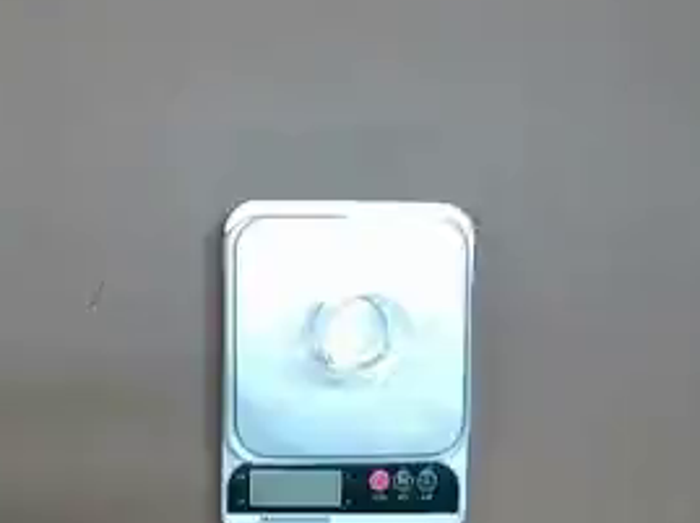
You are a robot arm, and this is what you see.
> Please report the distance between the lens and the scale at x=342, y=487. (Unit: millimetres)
593 millimetres
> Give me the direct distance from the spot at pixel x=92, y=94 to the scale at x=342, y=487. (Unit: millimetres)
275 millimetres
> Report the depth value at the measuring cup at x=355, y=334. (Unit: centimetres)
58.1 centimetres
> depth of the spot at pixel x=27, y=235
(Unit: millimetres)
584 millimetres
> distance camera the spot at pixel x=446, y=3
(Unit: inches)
24.6 inches
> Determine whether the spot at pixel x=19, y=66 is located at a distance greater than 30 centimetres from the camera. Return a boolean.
true
